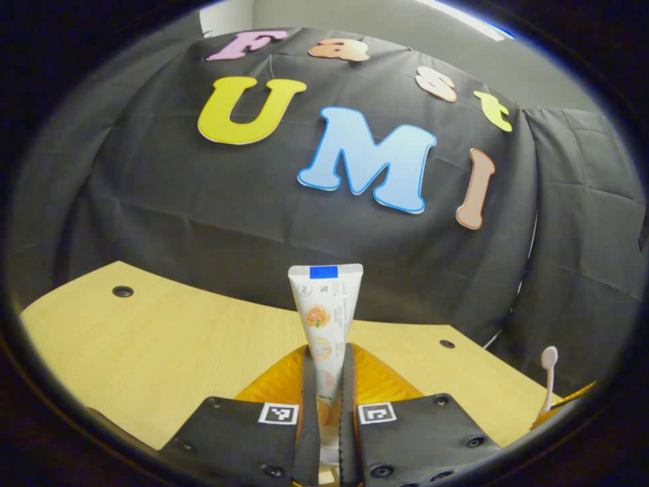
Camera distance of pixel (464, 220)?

629 mm

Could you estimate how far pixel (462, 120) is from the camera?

580 mm

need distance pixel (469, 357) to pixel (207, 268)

836 mm

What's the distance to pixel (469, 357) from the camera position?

446 mm

